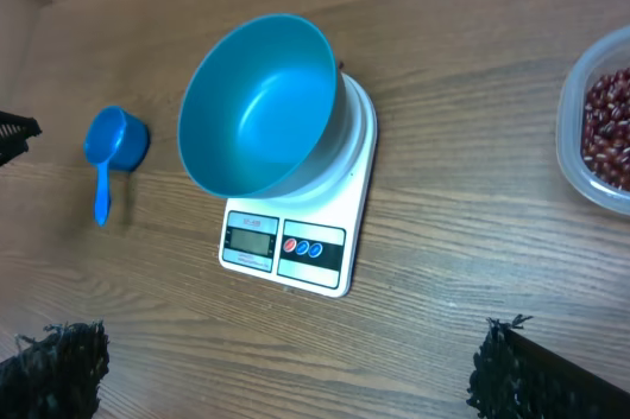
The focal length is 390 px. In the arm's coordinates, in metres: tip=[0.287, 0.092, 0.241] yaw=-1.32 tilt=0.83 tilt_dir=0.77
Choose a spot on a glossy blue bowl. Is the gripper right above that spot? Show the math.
Glossy blue bowl: at (260, 120)
Spot straight below the gripper: (447, 321)
Gap right in the picture ≈ -0.158 m
Gap up in the picture ≈ 0.196 m
Picture right, in the arm's axes = (cos(yaw), sin(yaw)) = (cos(-1.32), sin(-1.32)) = (0.248, -0.969)
Picture up, in the arm's axes = (-sin(yaw), cos(yaw)) = (0.969, 0.248)
Move = gap right * picture right + gap up * picture up = -0.158 * (0.248, -0.969) + 0.196 * (0.969, 0.248) = (0.151, 0.202) m
New position = tip + move = (0.287, 0.092) + (0.151, 0.202) = (0.438, 0.294) m
Distance to move = sqrt(0.151^2 + 0.202^2) = 0.252 m
Lined up (within 0.02 m)? 0.252 >= 0.02, so no
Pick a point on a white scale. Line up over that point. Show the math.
White scale: at (290, 233)
Spot straight below the gripper: (447, 321)
Gap right in the picture ≈ -0.134 m
Gap up in the picture ≈ 0.080 m
Picture right, in the arm's axes = (cos(yaw), sin(yaw)) = (cos(-1.32), sin(-1.32)) = (0.248, -0.969)
Picture up, in the arm's axes = (-sin(yaw), cos(yaw)) = (0.969, 0.248)
Move = gap right * picture right + gap up * picture up = -0.134 * (0.248, -0.969) + 0.080 * (0.969, 0.248) = (0.044, 0.150) m
New position = tip + move = (0.287, 0.092) + (0.044, 0.150) = (0.331, 0.242) m
Distance to move = sqrt(0.044^2 + 0.150^2) = 0.156 m
Lined up already (within 0.02 m)? 0.156 >= 0.02, so no
